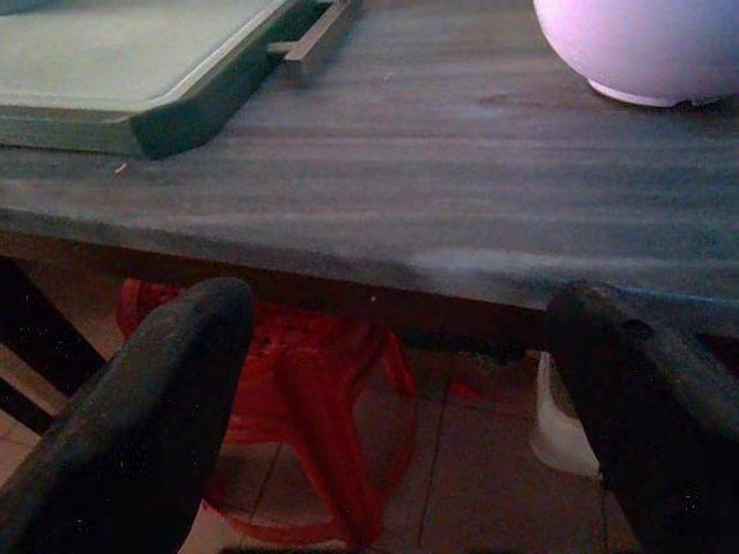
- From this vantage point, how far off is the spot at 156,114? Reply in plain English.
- Estimated at 206 millimetres.
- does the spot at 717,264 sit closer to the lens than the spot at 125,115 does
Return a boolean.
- True
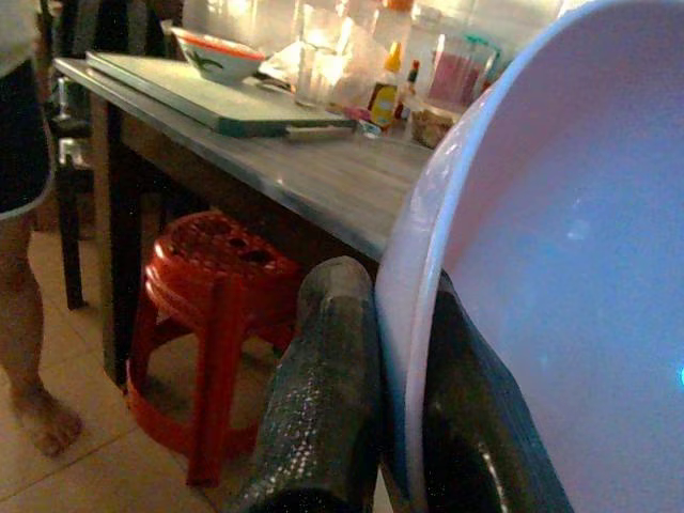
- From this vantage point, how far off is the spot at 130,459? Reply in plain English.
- Estimated at 906 millimetres.
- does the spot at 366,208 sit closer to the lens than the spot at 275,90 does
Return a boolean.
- True
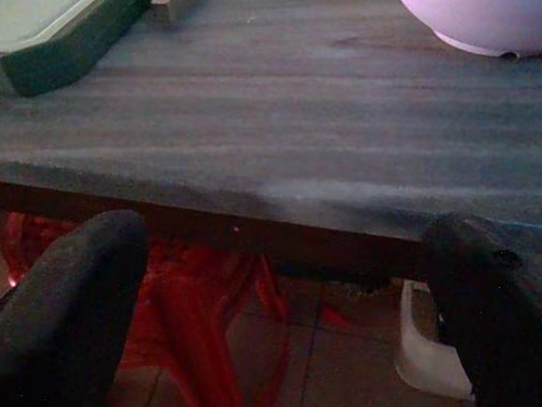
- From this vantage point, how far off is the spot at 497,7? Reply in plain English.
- Estimated at 177 millimetres.
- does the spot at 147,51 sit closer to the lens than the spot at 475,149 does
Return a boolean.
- False
